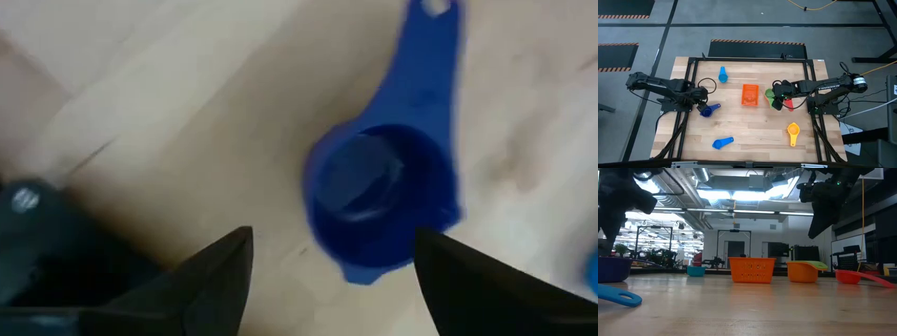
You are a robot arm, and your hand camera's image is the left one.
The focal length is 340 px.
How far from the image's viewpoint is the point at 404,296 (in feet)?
0.77

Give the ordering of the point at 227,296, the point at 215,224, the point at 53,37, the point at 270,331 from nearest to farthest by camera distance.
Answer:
the point at 227,296
the point at 53,37
the point at 215,224
the point at 270,331

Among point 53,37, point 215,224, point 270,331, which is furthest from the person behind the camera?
point 270,331

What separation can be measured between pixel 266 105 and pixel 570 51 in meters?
0.18

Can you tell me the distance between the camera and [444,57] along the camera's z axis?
14.8 cm

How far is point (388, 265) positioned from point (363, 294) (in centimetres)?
7.3

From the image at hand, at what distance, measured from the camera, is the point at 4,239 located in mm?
155

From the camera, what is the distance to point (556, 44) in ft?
0.66

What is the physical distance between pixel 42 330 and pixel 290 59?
161 millimetres

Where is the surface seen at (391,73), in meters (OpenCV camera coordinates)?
(0.039, -0.040, 0.146)

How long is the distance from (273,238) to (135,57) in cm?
12.0

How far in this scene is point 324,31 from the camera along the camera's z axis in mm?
176

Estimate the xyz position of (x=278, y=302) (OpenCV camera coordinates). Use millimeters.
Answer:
(-13, 87, 217)

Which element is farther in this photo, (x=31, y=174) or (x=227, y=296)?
(x=31, y=174)

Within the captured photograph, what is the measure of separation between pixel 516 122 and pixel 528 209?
0.07 metres

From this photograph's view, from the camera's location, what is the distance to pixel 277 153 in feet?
0.62

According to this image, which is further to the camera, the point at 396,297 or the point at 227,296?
the point at 396,297

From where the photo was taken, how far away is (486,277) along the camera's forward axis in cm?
7.0

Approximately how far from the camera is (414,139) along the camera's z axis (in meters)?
0.17

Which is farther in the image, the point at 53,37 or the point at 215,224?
the point at 215,224

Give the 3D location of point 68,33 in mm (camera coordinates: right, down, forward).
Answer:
(-104, -61, 156)

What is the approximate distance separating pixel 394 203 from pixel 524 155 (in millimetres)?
101

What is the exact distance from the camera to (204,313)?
6.6cm
